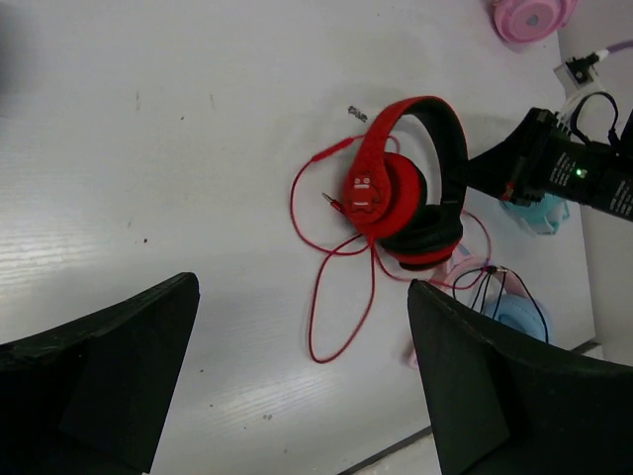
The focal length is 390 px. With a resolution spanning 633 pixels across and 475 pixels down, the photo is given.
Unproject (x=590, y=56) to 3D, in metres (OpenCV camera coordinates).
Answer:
(0.265, -0.178, 0.372)

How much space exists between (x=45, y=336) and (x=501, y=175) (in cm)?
44.6

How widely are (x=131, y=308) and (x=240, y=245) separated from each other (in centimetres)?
25.4

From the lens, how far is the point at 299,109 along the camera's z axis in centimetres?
40.5

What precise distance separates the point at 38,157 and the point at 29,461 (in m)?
0.277

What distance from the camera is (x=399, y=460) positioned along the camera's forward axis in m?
0.437

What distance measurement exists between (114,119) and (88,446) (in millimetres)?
288

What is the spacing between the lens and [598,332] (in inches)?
29.58

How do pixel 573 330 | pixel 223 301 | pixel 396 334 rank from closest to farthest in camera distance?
pixel 223 301 < pixel 396 334 < pixel 573 330

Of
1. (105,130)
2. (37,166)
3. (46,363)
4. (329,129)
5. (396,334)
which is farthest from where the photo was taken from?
(396,334)

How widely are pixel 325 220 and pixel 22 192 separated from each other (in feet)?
0.854

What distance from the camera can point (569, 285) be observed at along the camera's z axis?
0.706 m

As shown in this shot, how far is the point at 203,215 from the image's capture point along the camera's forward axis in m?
0.340

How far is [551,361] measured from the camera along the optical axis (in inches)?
2.80

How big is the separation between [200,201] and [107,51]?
0.137m

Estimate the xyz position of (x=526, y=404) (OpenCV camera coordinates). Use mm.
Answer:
(36, 28, 67)

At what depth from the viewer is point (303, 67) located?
413 mm

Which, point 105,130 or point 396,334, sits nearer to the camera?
point 105,130

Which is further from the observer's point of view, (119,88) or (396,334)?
(396,334)

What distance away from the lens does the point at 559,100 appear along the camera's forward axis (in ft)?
2.436

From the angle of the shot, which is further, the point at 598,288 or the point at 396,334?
the point at 598,288

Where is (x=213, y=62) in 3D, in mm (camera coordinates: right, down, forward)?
(-95, -164, 356)

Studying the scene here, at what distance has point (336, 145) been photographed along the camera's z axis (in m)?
0.427
